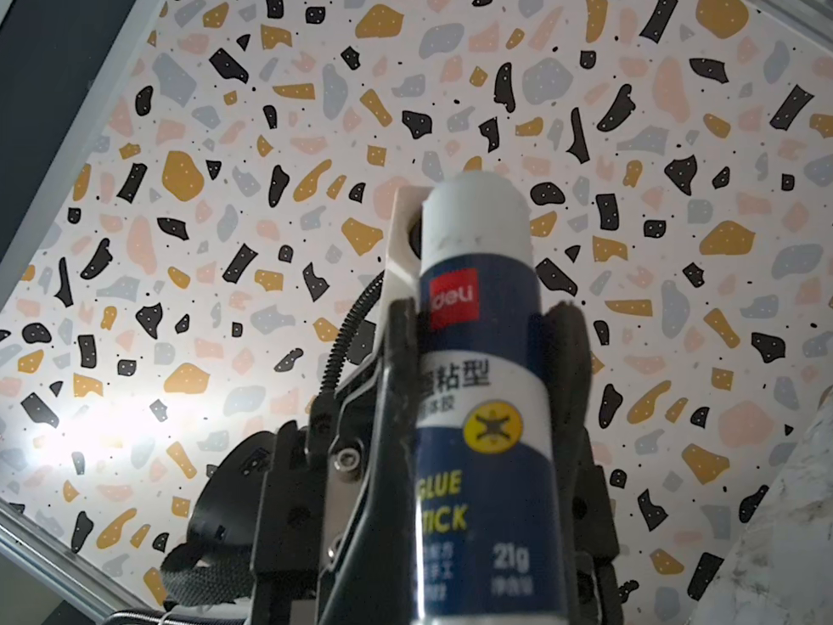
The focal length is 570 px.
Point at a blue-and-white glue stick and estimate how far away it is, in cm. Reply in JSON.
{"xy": [488, 621], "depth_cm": 8.1}
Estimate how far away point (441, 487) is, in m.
0.090
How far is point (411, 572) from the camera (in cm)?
9.1
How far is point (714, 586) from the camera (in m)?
0.612
